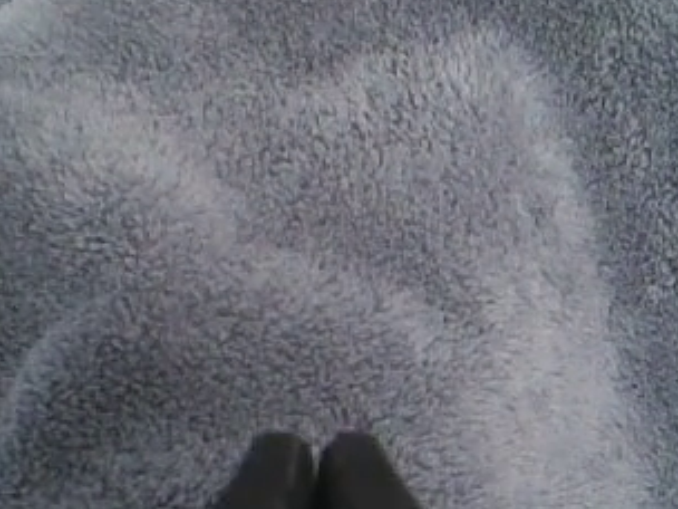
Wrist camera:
- distance camera point (85, 14)
Round it.
- ~25 cm
- What's the depth to point (612, 27)? Round it.
- ~24 cm
- depth of point (645, 253)
Round it.
- ~24 cm
- Point (520, 420): more than 34 cm from the lens or not? True or false?
- False
- Give me the direct distance from point (85, 14) to point (105, 141). Round it.
- ~3 cm
- Guess how far point (422, 155) is from the lens. Round it.
- ~23 cm
